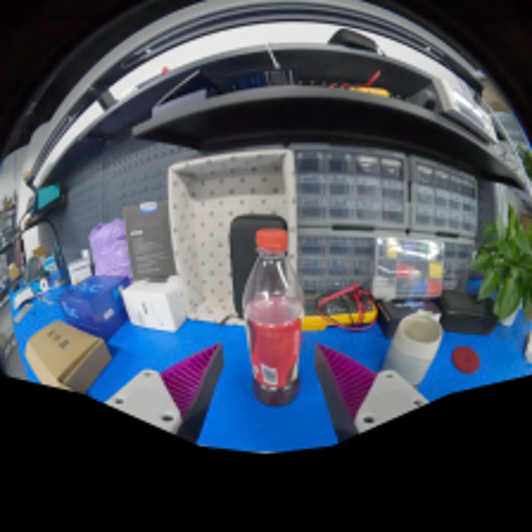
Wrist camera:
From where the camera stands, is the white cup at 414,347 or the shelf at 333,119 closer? the white cup
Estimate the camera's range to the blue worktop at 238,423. about 22.7 cm
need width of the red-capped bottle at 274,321 about 5.8 cm
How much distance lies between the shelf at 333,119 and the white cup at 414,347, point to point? about 44.9 cm
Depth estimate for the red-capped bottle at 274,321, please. about 20.5 cm
